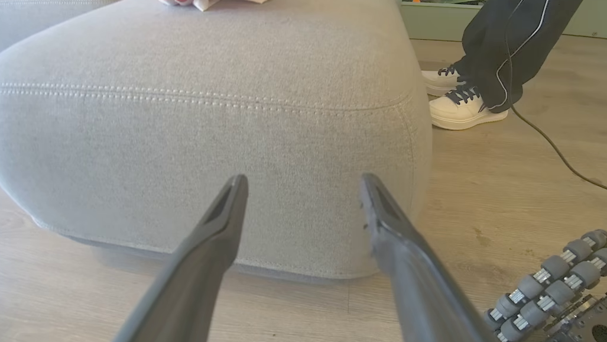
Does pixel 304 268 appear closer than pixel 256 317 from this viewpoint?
Yes

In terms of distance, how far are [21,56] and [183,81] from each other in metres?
0.218

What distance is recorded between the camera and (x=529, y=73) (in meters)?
0.699

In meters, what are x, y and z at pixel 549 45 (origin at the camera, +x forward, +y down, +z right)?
(0.622, -0.296, 0.583)

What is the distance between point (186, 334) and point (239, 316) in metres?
0.425

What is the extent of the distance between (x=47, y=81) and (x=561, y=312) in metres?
0.581

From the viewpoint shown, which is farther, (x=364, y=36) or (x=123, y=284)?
(x=123, y=284)

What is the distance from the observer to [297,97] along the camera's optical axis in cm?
24.9

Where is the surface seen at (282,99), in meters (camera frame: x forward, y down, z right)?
(0.249, -0.063, -0.019)

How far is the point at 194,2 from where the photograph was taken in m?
0.347

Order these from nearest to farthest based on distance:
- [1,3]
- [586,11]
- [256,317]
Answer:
1. [256,317]
2. [1,3]
3. [586,11]

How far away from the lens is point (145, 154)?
28.2cm

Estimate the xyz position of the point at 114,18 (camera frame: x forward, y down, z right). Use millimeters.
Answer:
(352, -195, -243)

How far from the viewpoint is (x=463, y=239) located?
0.541m

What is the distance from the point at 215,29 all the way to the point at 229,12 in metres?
0.052

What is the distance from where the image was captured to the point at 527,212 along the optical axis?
1.922 feet

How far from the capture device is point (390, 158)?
26.0 centimetres

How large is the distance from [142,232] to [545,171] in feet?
2.804

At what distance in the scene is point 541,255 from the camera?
514 millimetres

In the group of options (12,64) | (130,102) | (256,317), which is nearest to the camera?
(130,102)

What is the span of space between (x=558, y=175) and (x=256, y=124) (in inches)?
30.66

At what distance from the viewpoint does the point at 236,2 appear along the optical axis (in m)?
0.368

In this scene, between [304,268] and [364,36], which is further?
[304,268]
